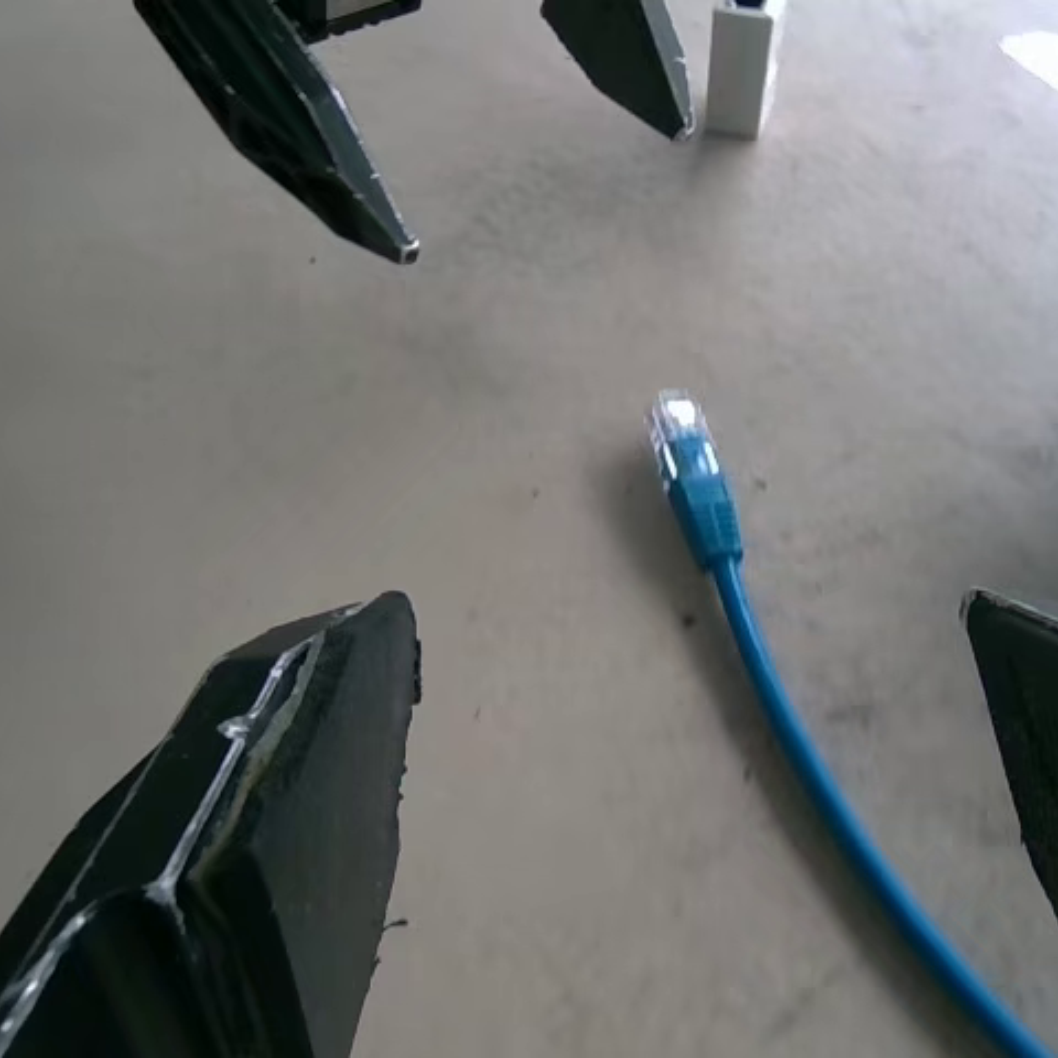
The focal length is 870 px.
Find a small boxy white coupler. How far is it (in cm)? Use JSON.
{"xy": [728, 93], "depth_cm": 25.3}
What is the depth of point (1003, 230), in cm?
23.7
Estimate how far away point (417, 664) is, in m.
0.108
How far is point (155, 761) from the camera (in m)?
0.064
